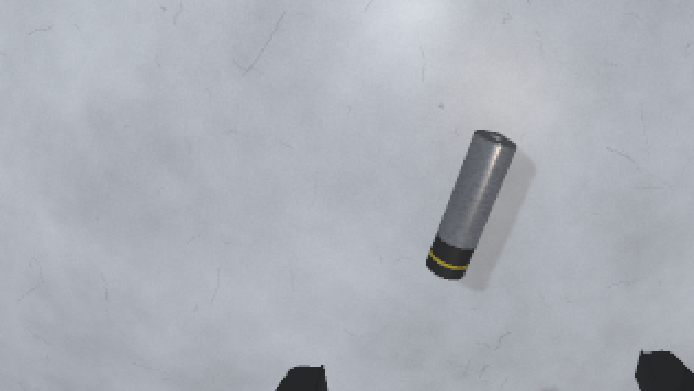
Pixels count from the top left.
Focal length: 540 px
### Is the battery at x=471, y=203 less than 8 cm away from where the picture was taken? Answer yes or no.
No

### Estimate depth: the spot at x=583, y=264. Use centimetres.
Roughly 18.8 cm

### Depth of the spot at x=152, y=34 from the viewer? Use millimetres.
Roughly 168 mm

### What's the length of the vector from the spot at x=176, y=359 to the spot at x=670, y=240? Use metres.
Roughly 0.210 m

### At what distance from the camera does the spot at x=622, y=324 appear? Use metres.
Roughly 0.198 m

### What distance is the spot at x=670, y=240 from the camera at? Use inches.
Roughly 7.1 in

